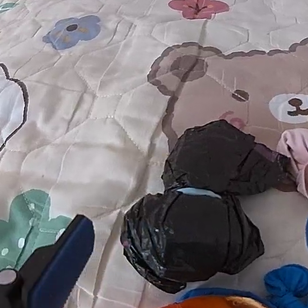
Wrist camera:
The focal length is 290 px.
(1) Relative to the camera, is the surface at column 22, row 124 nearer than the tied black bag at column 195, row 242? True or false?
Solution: false
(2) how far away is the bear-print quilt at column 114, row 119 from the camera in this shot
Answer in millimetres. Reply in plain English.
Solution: Looking through the camera, the bear-print quilt at column 114, row 119 is about 240 millimetres away.
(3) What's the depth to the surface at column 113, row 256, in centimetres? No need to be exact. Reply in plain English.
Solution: The camera is separated from the surface at column 113, row 256 by 17 centimetres.
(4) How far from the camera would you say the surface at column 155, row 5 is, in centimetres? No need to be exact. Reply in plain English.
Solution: Relative to the camera, the surface at column 155, row 5 sits at a depth of 37 centimetres.
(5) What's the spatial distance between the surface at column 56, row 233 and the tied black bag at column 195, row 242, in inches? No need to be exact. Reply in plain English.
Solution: The real-world distance between the surface at column 56, row 233 and the tied black bag at column 195, row 242 is approximately 4 inches.
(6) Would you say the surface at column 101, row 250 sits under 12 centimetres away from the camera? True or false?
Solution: false
